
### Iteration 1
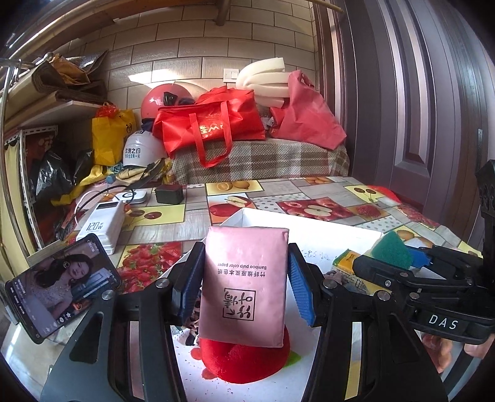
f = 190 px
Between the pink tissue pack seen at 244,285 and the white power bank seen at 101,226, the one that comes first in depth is the pink tissue pack.
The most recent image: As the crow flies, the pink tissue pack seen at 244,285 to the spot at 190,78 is 1.052 meters.

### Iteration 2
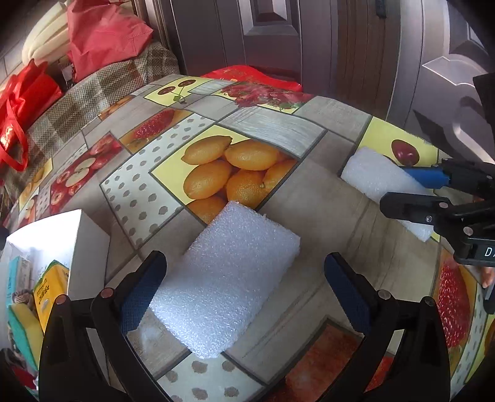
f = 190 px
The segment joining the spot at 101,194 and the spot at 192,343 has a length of 0.191 meters.
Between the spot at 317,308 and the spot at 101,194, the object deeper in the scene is the spot at 101,194.
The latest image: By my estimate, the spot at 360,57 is 0.214 meters from the camera.

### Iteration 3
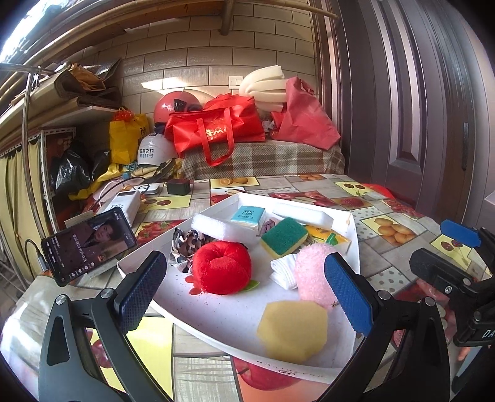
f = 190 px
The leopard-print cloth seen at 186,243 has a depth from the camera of 0.222 meters.
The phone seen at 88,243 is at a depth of 0.208 meters.
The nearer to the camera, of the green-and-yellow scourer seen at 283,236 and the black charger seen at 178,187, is the green-and-yellow scourer.
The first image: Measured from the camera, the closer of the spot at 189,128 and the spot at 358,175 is the spot at 189,128.
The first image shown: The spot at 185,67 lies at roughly 0.796 meters from the camera.
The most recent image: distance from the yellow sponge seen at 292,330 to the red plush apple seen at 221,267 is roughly 0.094 meters
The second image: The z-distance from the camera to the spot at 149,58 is 0.397 meters.
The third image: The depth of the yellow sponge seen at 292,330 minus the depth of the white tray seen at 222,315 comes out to -0.045 meters.
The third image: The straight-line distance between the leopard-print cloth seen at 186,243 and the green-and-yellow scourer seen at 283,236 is 0.130 meters.
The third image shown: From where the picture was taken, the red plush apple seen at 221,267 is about 0.185 meters away.
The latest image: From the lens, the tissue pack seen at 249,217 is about 0.332 meters away.
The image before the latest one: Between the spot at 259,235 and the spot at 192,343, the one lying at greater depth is the spot at 259,235.
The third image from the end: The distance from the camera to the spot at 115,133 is 0.630 meters.
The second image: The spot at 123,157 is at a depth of 0.210 meters.
